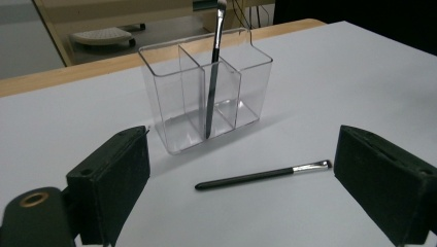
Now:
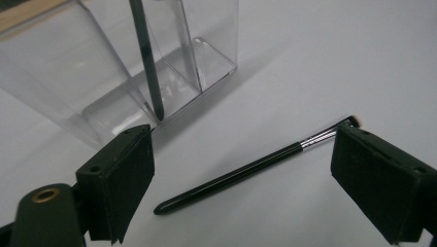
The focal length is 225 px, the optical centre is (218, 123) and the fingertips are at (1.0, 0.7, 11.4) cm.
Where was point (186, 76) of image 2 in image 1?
[227, 117]
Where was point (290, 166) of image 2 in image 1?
[283, 180]
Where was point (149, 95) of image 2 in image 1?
[207, 120]
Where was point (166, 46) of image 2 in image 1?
[223, 96]
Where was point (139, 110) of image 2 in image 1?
[193, 131]
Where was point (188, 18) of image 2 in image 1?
[242, 82]
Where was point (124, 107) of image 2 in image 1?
[184, 127]
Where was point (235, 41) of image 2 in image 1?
[260, 104]
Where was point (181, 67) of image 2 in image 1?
[226, 111]
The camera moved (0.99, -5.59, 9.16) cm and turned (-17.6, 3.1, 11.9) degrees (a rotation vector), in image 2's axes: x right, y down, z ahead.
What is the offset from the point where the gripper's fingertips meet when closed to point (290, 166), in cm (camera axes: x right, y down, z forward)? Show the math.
In image 1: (283, 180)
Lens distortion: small
Without the rotation = (283, 180) rotated by (17.6, -3.1, -11.9) degrees = (272, 97)
Parallax in y = 97 - 166 = -69 px
Pixels from centre = 97 - 123 = -26 px
Depth = (focal length × move down - pixels from centre × move ahead) / parallax = (225 × (-5.59) - (-26) × 9.16) / (-69) = (-1257.75 - (-238.16)) / (-69) = -1019.59 / (-69) = 14.8 cm
Right of the camera = (x - centre x) × depth / focal length = (290 - 218) × 14.8 / 225 = 4.7 cm
Down from the camera = (y - centre y) × depth / focal length = (166 - 123) × 14.8 / 225 = 2.8 cm
From the fingertips = (right, down, depth) - fingertips = (4.7, 2.8, 14.8) - (1.0, 0.7, 11.4) = (3.7, 2.1, 3.4) cm
Between the fingers? no
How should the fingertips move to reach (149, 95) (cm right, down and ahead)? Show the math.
In image 1: (207, 120)
Lens distortion: small
Without the rotation = (207, 120) rotated by (17.6, -3.1, -11.9) degrees = (186, 53)
Parallax in y = 53 - 95 = -42 px
Pixels from centre = 53 - 123 = -70 px
Depth = (focal length × move down - pixels from centre × move ahead) / parallax = (225 × (-5.59) - (-70) × 9.16) / (-42) = (-1257.75 - (-641.2)) / (-42) = -616.55 / (-42) = 14.7 cm
Right of the camera = (x - centre x) × depth / focal length = (149 - 218) × 14.7 / 225 = -4.5 cm
Down from the camera = (y - centre y) × depth / focal length = (95 - 123) × 14.7 / 225 = -1.8 cm
From the fingertips = (right, down, depth) - fingertips = (-4.5, -1.8, 14.7) - (1.0, 0.7, 11.4) = (-5.5, -2.5, 3.3) cm
Between the fingers? no
